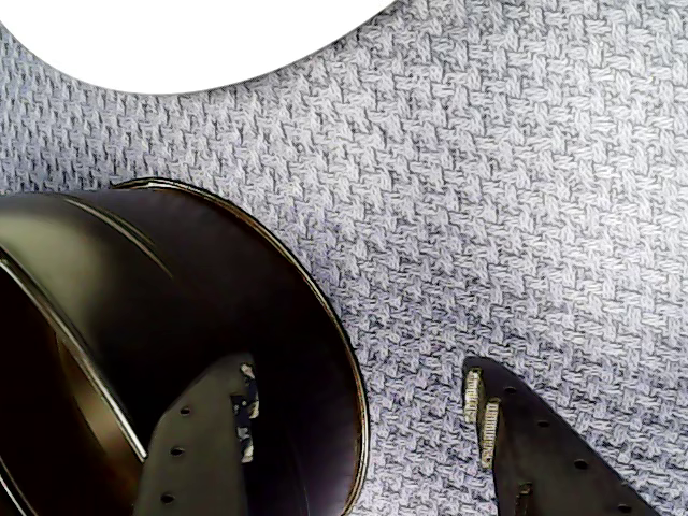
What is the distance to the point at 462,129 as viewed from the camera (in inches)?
5.87

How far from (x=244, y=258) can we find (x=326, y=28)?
0.224 feet

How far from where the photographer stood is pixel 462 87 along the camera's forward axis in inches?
5.74

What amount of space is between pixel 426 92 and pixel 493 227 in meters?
0.040

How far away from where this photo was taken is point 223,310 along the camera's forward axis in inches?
5.58

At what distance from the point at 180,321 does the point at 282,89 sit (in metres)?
0.075

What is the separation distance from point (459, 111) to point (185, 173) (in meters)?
0.096

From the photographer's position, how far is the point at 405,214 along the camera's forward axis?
162mm

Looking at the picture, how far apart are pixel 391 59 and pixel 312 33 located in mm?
26

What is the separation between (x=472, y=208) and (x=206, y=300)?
0.072m

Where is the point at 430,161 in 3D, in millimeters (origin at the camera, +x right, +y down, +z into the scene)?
(12, -24, 155)

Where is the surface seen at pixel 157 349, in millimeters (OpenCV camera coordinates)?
(-50, 21, 119)

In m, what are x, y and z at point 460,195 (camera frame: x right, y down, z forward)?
(0.019, -0.016, 0.155)

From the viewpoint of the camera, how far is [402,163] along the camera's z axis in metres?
0.158

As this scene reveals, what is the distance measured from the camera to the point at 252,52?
0.140 metres

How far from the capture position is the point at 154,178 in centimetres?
19.4

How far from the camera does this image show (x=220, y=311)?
0.461 feet

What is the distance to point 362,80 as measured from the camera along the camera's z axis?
0.155m
